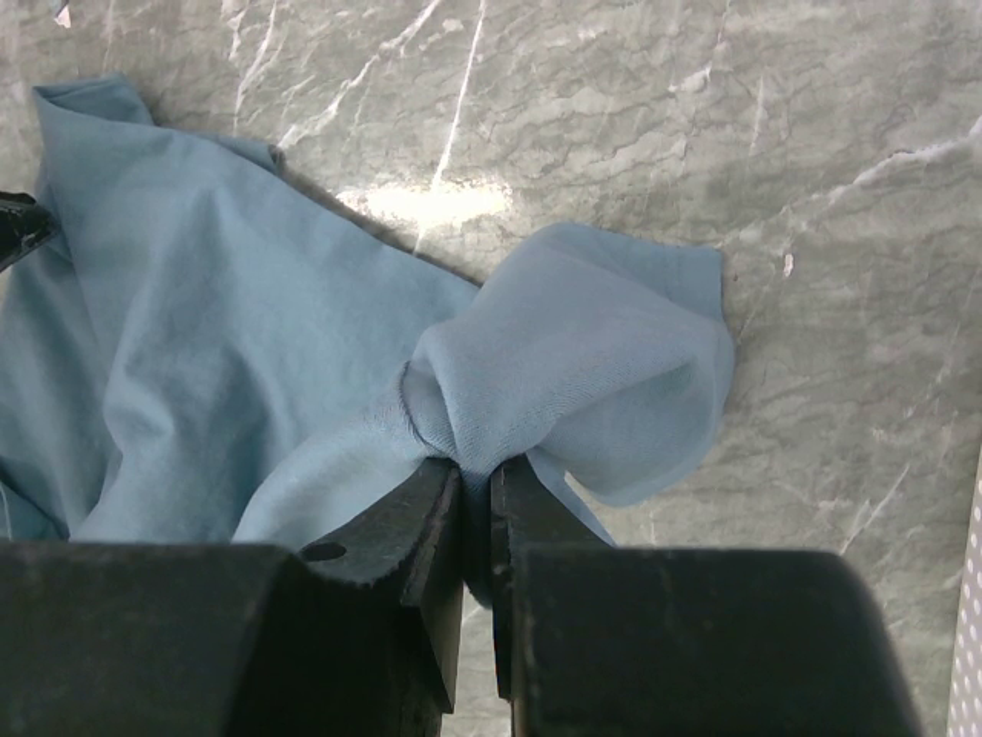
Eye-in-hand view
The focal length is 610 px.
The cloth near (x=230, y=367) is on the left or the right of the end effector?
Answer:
Left.
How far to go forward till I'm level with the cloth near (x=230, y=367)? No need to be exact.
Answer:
About 10 centimetres.
